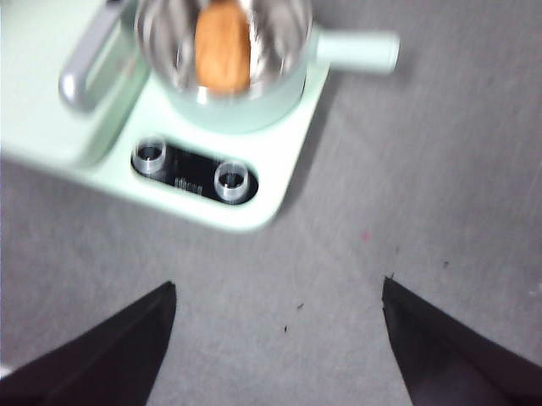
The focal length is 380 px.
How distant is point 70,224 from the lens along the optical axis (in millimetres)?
433

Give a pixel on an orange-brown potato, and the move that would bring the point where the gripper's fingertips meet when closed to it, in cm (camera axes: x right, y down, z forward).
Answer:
[222,46], offset (-5.0, -16.6, 21.3)

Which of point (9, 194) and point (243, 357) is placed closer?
point (243, 357)

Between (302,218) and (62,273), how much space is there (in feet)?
0.883

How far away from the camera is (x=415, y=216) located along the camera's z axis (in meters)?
0.432

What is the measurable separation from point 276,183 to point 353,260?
0.122 m

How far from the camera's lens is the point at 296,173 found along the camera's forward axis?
44.9 centimetres

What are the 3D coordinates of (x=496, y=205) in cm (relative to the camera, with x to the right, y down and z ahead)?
(24.8, 0.4, 43.5)

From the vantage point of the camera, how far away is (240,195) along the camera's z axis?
0.373 m

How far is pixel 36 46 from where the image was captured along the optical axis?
1.306 feet

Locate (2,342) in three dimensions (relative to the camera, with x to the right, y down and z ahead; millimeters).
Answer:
(-286, 147, 395)

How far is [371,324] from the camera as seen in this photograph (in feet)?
1.307

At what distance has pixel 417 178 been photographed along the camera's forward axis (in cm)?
44.6

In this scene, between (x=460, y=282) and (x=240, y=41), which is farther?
(x=460, y=282)

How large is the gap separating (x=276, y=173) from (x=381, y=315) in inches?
7.28

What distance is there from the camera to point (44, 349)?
0.393 meters

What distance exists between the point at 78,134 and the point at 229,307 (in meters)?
0.229
